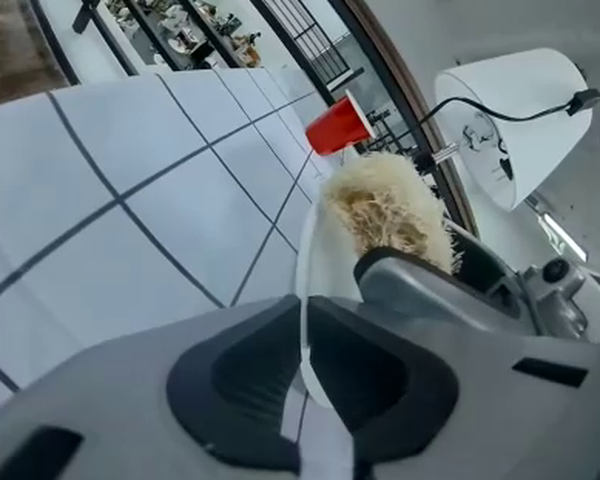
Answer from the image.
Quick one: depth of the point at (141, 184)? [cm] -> approx. 8.9 centimeters
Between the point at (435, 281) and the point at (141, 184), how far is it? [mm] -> approx. 126 millimeters
